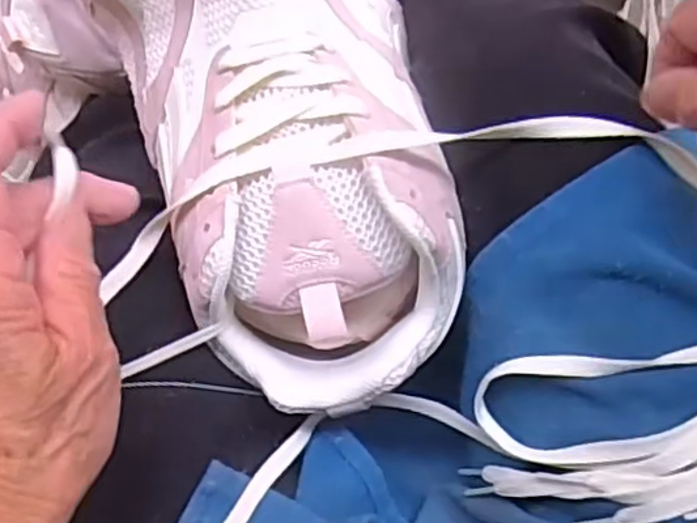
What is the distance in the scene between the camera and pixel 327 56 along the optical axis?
34.0 cm

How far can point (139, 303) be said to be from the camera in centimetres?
34.9

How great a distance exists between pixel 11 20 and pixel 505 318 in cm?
36.7

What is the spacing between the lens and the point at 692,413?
1.089 ft

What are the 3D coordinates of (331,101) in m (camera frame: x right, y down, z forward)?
(-0.007, -0.065, 0.333)

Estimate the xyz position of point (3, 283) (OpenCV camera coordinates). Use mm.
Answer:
(-100, 6, 229)

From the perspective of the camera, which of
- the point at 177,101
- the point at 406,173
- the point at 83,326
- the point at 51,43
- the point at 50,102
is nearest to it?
the point at 83,326

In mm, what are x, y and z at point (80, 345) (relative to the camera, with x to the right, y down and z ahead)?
(-81, 26, 241)

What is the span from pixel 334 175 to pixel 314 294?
49 millimetres

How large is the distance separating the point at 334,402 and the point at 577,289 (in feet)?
0.362

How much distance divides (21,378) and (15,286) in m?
0.027

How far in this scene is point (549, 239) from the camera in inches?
13.32

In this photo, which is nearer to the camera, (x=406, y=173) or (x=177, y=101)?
(x=406, y=173)

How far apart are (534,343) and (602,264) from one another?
4.3 cm

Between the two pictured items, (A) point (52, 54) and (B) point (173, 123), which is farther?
(A) point (52, 54)

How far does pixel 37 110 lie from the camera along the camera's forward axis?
26.3cm

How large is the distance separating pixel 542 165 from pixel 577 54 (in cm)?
5.5

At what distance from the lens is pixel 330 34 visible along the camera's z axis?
351mm

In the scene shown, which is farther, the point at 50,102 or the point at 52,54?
the point at 50,102

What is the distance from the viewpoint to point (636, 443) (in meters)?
0.339

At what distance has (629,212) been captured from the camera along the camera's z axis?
329 mm

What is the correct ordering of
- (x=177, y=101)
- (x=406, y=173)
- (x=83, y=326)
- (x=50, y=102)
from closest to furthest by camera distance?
(x=83, y=326) < (x=406, y=173) < (x=177, y=101) < (x=50, y=102)

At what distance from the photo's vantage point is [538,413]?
1.159ft
